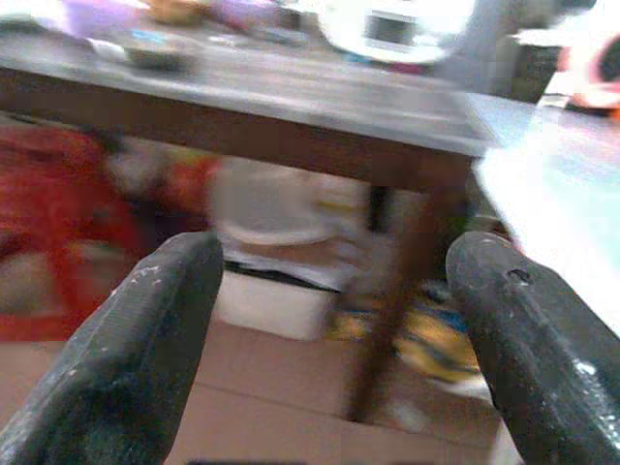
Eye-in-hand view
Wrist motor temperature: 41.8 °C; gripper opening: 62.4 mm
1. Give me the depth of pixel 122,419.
2.3 inches.
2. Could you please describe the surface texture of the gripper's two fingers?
The gripper's fingers look dark and glossy, with a wrinkled, uneven surface.
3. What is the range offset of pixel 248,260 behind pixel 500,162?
18.1 inches.
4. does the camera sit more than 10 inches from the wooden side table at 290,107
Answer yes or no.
Yes.
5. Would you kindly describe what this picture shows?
It is a blurry view of a dark-edged table with various items on top and stored underneath, a red stool-like object on the left, a tiled floor, and two dark gripper fingers in the foreground.
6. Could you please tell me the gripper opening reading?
The gripper opening reading is 62.4 mm.
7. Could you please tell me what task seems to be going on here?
The gripper isn't holding anything and the view is blurred, so it may just be moving past the table, but the exact task isn't clear.
